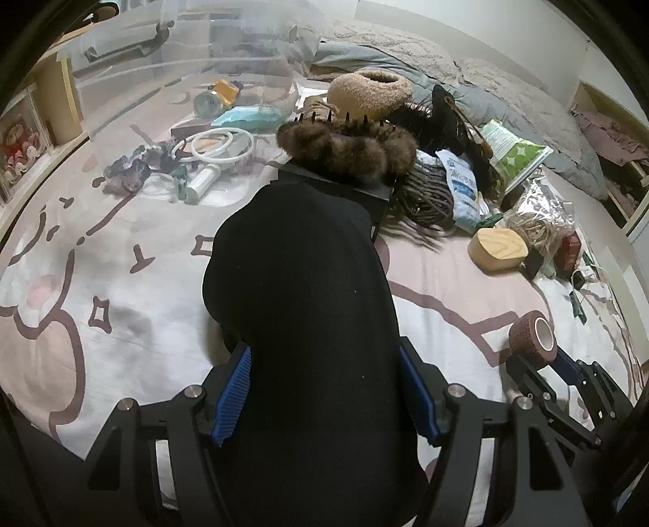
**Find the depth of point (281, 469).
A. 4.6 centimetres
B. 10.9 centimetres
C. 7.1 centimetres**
C

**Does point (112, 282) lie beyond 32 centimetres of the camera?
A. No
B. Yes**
A

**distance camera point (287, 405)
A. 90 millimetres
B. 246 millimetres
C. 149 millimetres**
A

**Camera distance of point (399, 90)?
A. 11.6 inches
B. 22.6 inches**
A

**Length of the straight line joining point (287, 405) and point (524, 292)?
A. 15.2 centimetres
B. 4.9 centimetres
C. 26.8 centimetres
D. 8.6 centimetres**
C

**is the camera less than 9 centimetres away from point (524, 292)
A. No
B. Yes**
A

